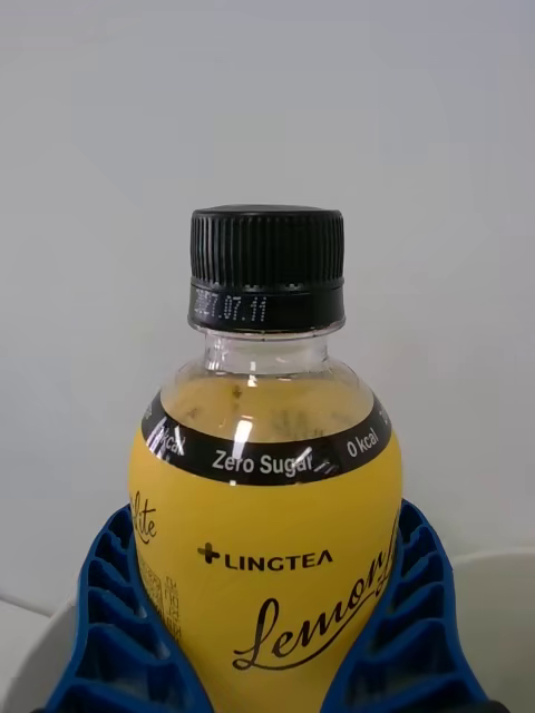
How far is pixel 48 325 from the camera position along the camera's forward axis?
1.340 ft

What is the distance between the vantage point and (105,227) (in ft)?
1.159

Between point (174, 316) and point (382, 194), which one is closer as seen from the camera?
point (382, 194)

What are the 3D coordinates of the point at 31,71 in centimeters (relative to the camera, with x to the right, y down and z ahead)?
(-17.9, -21.8, 33.1)

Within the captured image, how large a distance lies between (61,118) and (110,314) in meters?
0.156

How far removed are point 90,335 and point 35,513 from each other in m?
0.276

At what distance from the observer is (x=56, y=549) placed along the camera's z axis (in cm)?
54.2

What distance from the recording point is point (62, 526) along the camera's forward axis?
0.516 meters

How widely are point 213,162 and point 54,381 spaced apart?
0.879 ft

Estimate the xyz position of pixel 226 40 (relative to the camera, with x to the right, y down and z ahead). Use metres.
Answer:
(-0.026, -0.208, 0.283)

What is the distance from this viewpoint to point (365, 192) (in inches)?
11.24

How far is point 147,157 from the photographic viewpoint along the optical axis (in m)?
0.325

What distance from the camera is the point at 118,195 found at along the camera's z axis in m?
0.341

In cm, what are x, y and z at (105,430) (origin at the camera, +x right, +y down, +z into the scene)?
(-15.6, 7.1, 42.4)

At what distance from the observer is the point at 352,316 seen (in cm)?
31.0

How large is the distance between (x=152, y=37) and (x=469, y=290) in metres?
0.274

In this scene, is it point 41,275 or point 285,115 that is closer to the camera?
point 285,115

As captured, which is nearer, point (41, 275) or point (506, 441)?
point (506, 441)

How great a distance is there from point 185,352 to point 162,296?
0.160ft

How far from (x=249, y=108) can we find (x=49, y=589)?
2.067ft

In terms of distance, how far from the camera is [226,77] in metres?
0.289
